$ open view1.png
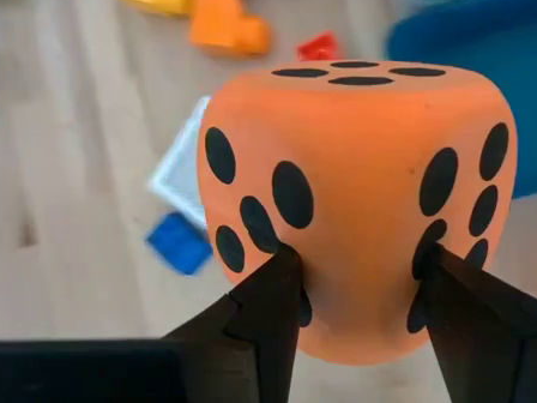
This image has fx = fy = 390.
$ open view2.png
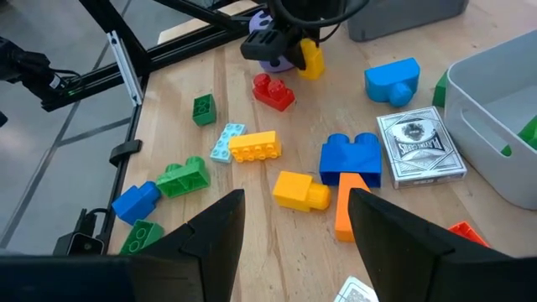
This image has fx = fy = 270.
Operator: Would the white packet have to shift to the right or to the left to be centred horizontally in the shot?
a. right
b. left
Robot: b. left
